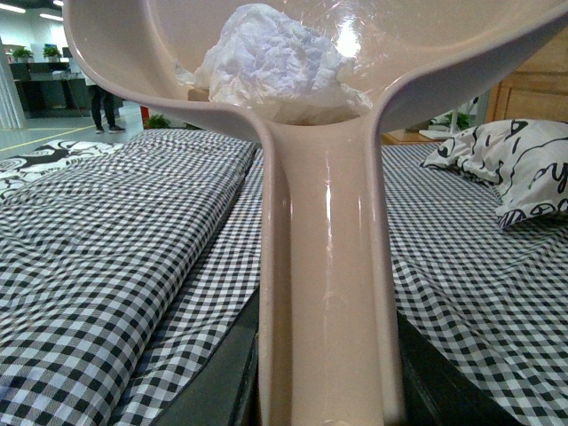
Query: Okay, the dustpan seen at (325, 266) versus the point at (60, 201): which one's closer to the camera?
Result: The dustpan seen at (325, 266)
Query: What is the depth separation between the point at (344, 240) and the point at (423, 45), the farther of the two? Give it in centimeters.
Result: 7.7 cm
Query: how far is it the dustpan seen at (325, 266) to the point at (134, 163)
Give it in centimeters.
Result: 106.2 cm
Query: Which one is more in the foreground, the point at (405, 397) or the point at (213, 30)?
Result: The point at (405, 397)
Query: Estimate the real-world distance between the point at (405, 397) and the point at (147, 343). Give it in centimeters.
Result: 48.0 cm
